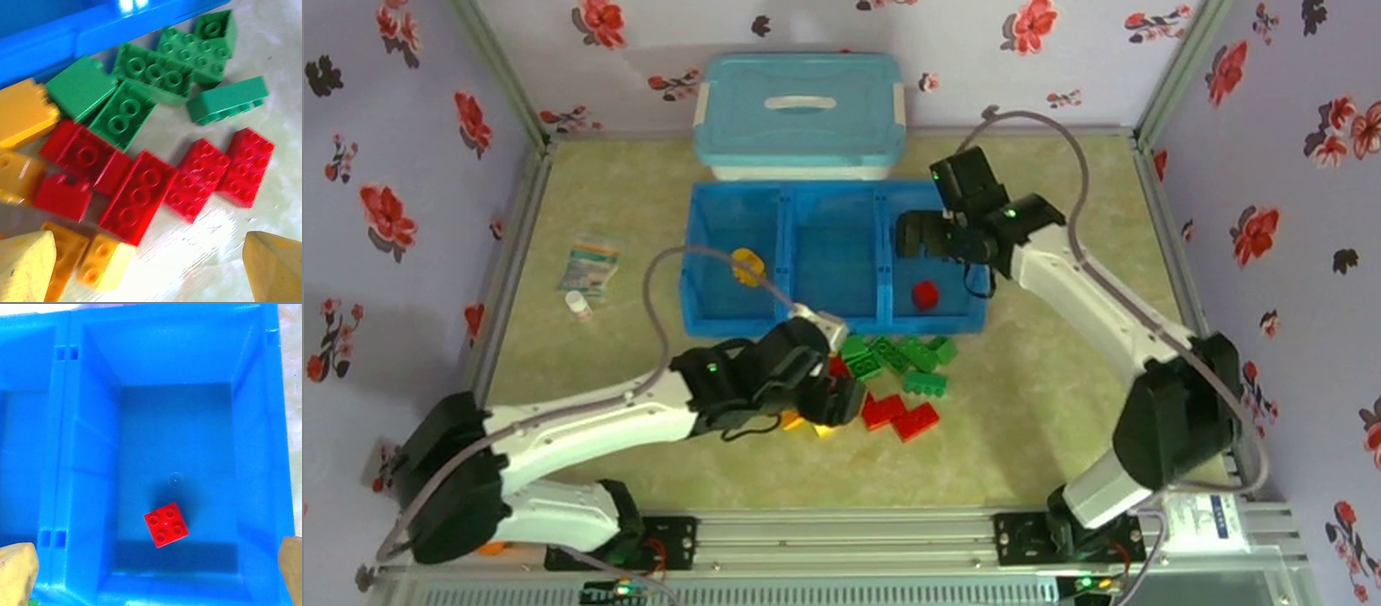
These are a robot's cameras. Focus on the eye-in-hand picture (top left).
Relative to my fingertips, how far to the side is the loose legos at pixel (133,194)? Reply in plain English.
Maybe 1.1 cm to the left.
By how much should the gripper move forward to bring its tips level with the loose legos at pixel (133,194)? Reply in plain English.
The loose legos at pixel (133,194): 7.3 cm.
